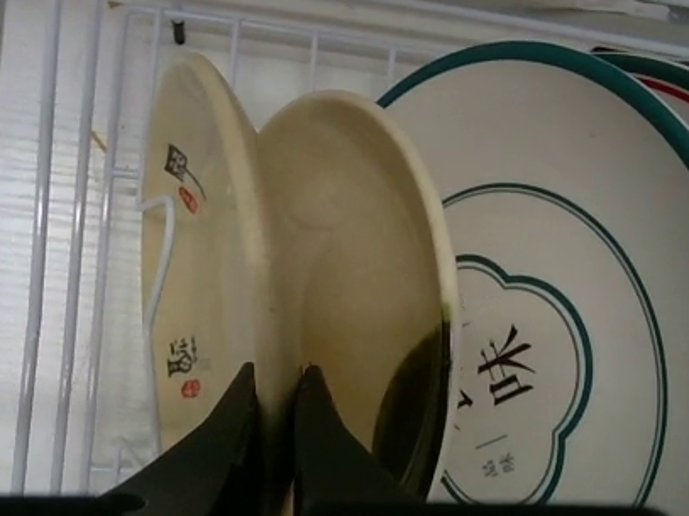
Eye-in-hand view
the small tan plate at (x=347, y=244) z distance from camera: 6.9 in
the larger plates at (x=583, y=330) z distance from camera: 6.6 in
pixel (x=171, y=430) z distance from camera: 8.2 in
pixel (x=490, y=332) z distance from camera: 7.5 in
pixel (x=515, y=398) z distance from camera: 7.1 in
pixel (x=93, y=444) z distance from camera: 10.2 in
